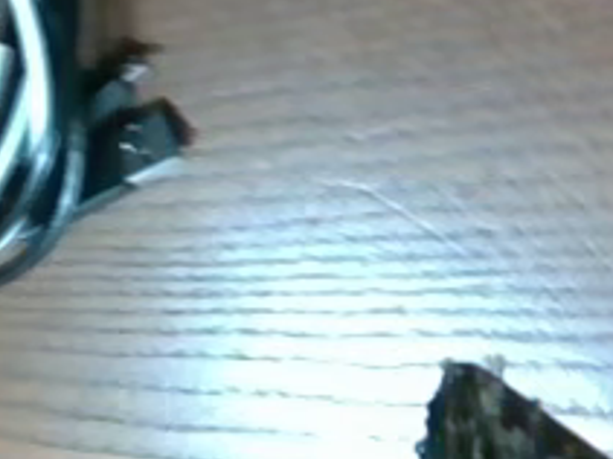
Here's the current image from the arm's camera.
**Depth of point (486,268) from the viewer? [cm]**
about 19.7 cm

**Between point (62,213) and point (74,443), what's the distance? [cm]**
about 6.7 cm

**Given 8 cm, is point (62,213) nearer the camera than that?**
no

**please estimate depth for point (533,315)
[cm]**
about 19.8 cm

